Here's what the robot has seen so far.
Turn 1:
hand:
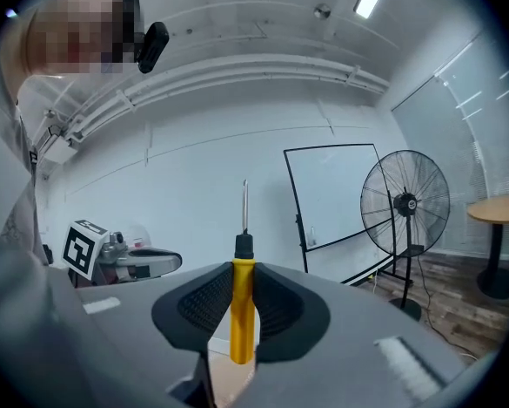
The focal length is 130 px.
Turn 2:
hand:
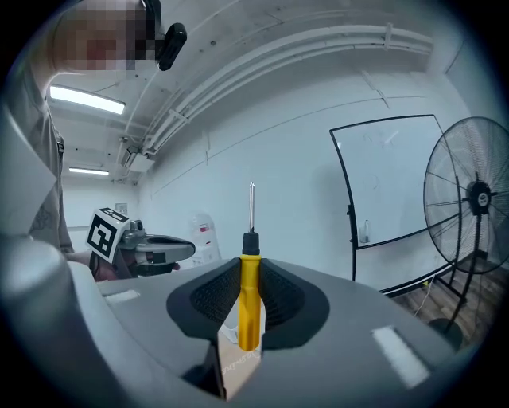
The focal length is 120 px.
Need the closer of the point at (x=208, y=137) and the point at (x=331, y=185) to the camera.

The point at (x=331, y=185)

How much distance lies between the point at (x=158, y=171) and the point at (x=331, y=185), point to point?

3.76 m

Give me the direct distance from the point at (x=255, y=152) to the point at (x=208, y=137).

0.98 m

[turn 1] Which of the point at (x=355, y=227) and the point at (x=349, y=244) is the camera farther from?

The point at (x=349, y=244)

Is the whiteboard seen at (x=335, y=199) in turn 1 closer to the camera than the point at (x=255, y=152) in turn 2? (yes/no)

Yes

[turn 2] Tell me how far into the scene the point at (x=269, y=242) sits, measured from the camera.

1.27 m

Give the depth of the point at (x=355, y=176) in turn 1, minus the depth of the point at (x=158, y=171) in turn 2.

-1.60 m

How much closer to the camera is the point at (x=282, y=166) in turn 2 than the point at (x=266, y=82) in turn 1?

0.34 m

